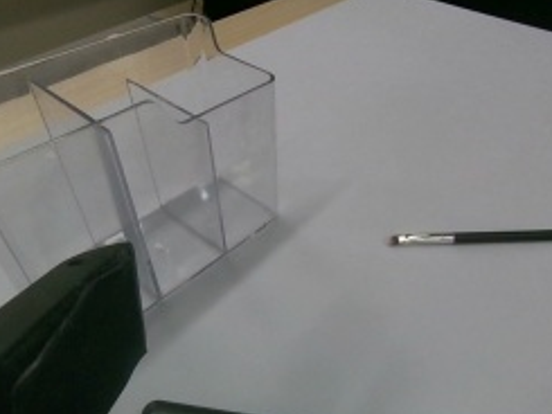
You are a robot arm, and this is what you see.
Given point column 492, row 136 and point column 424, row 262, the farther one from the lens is point column 492, row 136.
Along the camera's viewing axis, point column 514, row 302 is 230 mm out.
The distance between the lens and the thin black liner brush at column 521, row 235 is 259 mm.
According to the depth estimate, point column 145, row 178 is 197 mm from the camera.
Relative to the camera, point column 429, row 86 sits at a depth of 396 mm.
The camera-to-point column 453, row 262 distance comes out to 251 mm.
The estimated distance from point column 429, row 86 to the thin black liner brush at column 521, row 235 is 179 mm.
